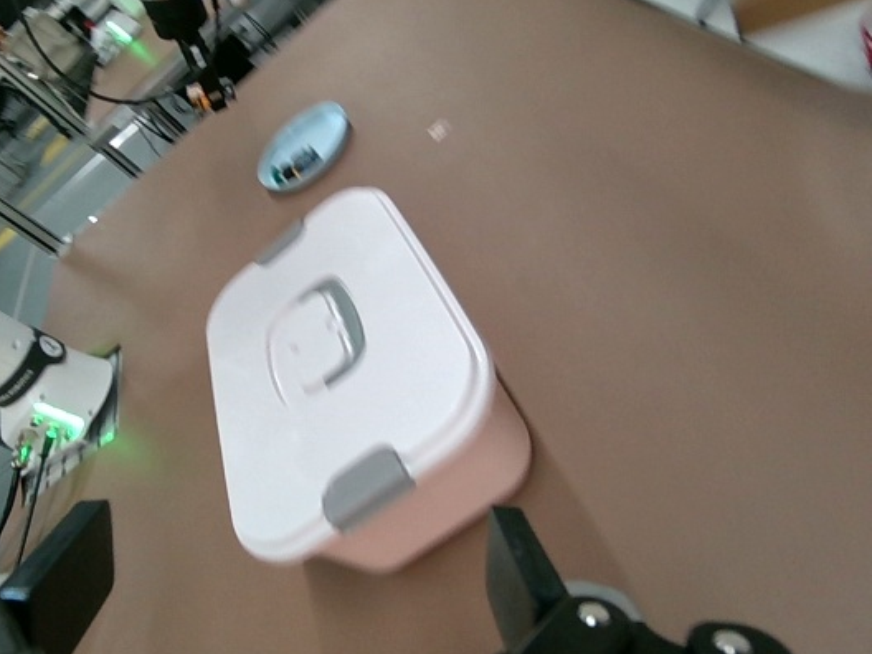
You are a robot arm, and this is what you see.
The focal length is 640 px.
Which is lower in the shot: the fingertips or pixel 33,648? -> In the shot, pixel 33,648 appears lower than the fingertips.
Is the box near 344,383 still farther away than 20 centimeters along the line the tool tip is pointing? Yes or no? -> Yes.
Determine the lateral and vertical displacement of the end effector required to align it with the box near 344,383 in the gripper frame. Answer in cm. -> It's 1.1 centimeters right and 5.5 centimeters down.
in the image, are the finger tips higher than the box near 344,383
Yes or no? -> No.
